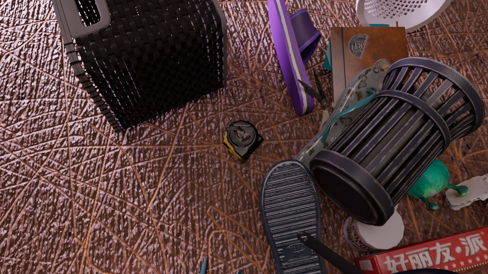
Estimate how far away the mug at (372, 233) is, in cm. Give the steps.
Endpoints: (344, 236), (404, 227)
Real size ~ 10.6 cm
Size in pixels = sqrt((404 - 344)**2 + (236 - 227)**2) = 61 px
Focal length ~ 350 px
Distance = focal length * real size / size in pixels = 350 * 10.6 / 61 = 60.8 cm
